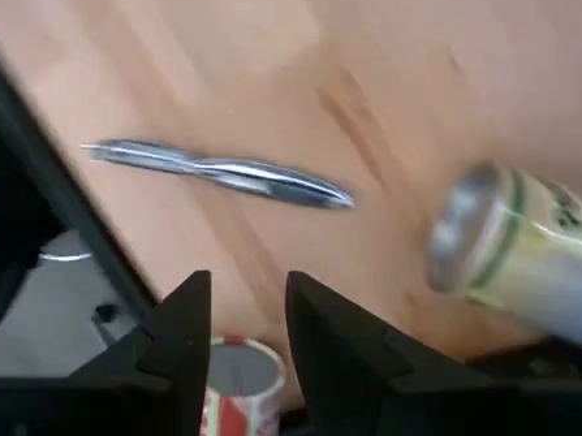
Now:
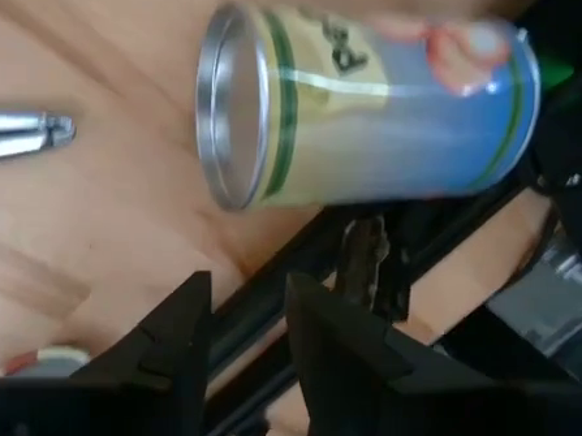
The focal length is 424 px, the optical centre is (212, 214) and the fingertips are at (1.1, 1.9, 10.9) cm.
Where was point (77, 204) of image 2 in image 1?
[326, 251]
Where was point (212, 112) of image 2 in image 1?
[451, 226]
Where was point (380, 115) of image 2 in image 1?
out of view
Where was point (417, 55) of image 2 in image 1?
out of view
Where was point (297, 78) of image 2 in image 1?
[523, 221]
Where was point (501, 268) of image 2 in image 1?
out of view
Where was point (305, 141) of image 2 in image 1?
[516, 262]
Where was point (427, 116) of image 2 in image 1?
out of view
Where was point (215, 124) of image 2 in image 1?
[450, 235]
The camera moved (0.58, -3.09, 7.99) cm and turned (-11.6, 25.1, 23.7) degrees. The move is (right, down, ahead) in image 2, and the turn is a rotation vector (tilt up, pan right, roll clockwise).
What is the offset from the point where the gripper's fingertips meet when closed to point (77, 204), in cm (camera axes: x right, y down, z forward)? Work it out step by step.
Same point in image 1: (326, 251)
Lens distortion: small
Without the rotation = (326, 251) rotated by (11.6, -25.1, -23.7) degrees = (129, 156)
Parallax in x = 129 - 77 = 52 px
Pixels from centre = 129 - 212 = -83 px
Depth = (focal length * move right - pixels from centre * move ahead) / parallax = (424 * 0.58 - (-83) * 7.99) / 52 = (245.92 - (-663.17)) / 52 = 909.09 / 52 = 17.5 cm
Right of the camera = (x - centre x) * depth / focal length = (77 - 212) * 17.5 / 424 = -5.6 cm
Down from the camera = (y - centre y) * depth / focal length = (204 - 214) * 17.5 / 424 = -0.4 cm
Offset = (right, down, depth) - fingertips = (-5.6, -0.4, 17.5) - (1.1, 1.9, 10.9) = (-6.7, -2.3, 6.6) cm
Would the fingertips close on that exact spot? no
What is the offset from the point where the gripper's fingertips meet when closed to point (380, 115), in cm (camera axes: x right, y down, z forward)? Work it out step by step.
Same point in image 1: out of view, so can't triangulate
Depth: about 11.4 cm
Right of the camera = (x - centre x) * depth / focal length = (380 - 212) * 11.4 / 424 = 4.5 cm
Down from the camera = (y - centre y) * depth / focal length = (115 - 214) * 11.4 / 424 = -2.7 cm
Offset = (right, down, depth) - fingertips = (4.5, -2.7, 11.4) - (1.1, 1.9, 10.9) = (3.4, -4.6, 0.5) cm
Would the fingertips close on that exact spot? no
